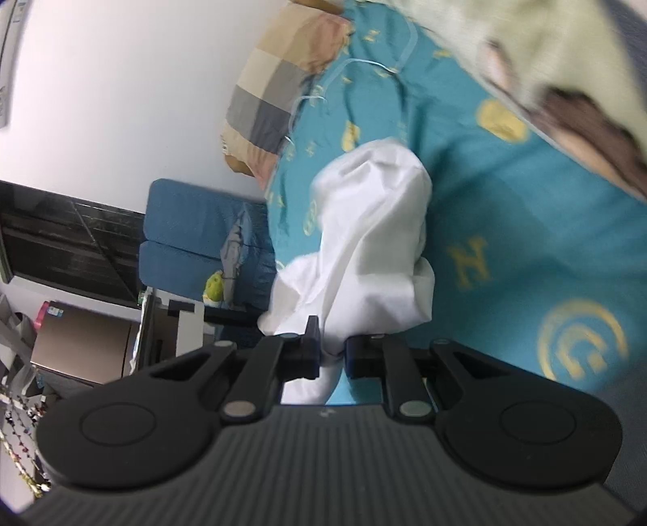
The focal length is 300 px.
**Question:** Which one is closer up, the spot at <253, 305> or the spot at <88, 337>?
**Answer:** the spot at <253, 305>

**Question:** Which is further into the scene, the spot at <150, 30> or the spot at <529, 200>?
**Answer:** the spot at <150, 30>

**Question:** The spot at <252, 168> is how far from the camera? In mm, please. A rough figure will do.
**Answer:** 1145 millimeters

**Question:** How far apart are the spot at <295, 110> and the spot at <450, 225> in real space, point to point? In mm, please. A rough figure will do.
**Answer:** 821 millimeters

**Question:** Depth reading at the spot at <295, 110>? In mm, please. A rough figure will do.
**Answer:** 942 millimeters

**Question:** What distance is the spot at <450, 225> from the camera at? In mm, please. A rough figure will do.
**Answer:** 302 millimeters

